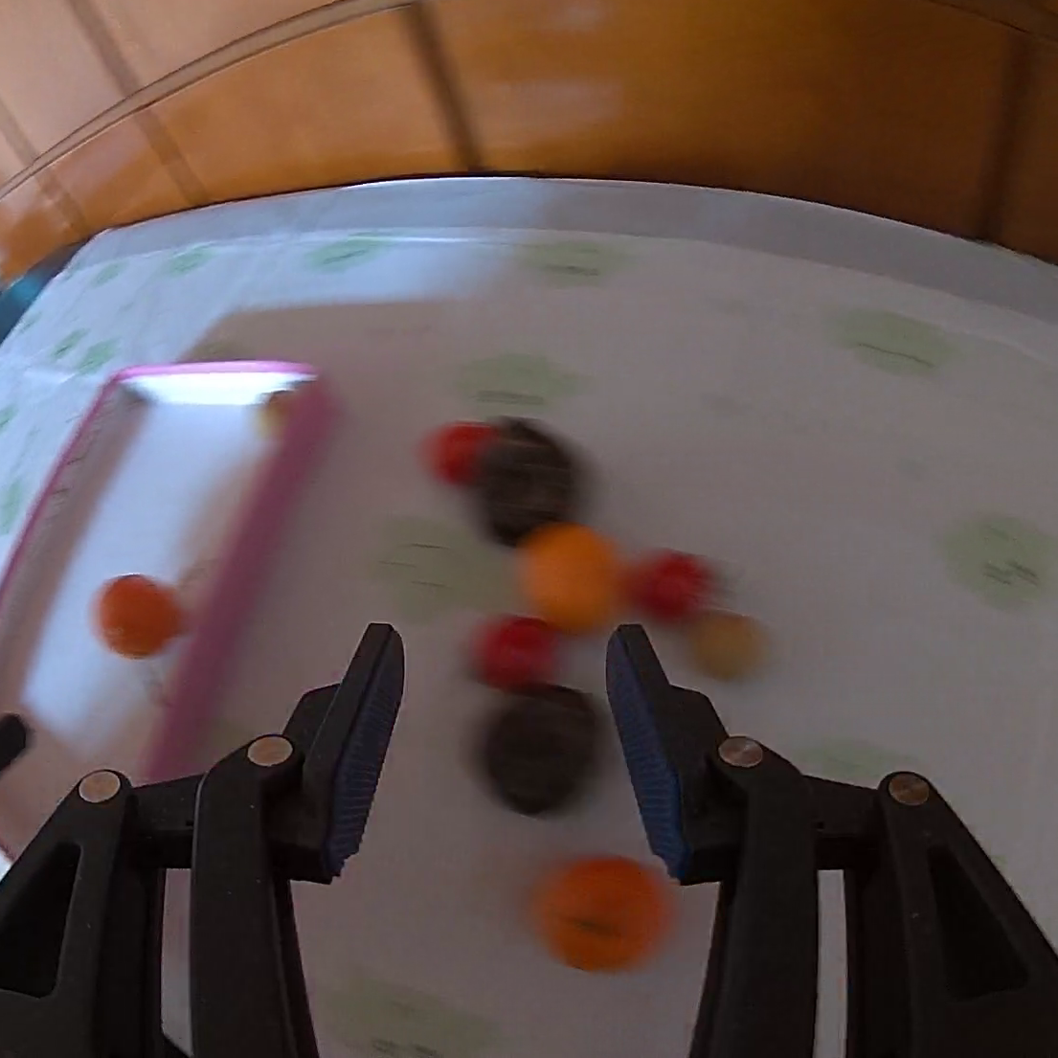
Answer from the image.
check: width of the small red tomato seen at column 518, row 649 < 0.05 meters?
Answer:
Yes.
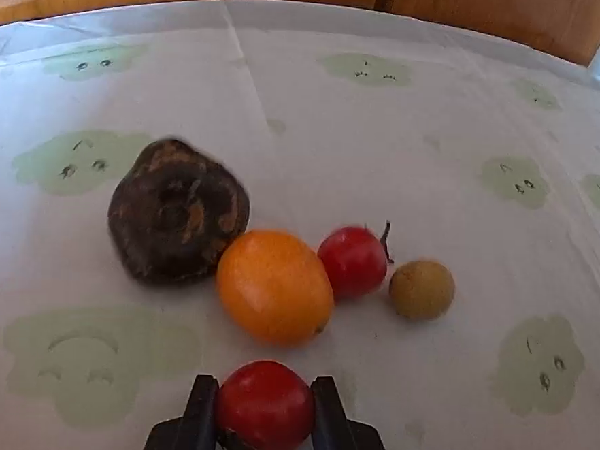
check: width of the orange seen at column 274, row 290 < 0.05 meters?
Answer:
Yes.
